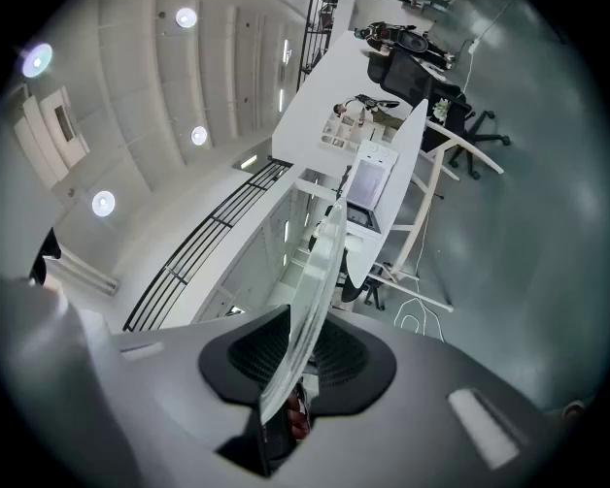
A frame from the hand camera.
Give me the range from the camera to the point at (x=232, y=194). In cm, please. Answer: 301.9 centimetres.
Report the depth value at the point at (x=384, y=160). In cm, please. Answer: 81.9 centimetres.
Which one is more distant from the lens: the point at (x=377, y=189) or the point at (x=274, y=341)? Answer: The point at (x=377, y=189).
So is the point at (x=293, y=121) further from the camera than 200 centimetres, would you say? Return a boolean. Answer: True
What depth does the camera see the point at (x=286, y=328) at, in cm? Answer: 9.8 centimetres.
